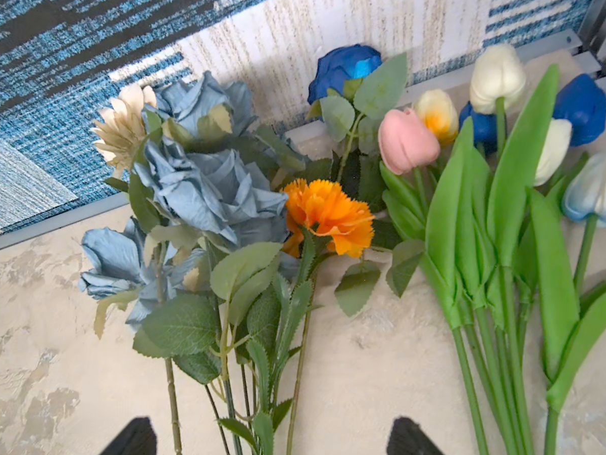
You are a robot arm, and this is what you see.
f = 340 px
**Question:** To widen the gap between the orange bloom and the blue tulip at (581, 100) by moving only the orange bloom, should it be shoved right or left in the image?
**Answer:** Left

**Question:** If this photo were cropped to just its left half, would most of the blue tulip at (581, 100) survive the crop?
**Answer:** No

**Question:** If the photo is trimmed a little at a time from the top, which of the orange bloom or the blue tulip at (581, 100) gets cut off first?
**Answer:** The blue tulip

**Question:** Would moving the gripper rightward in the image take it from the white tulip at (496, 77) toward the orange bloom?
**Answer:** No

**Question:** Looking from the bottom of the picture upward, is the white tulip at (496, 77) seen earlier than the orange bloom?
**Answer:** No

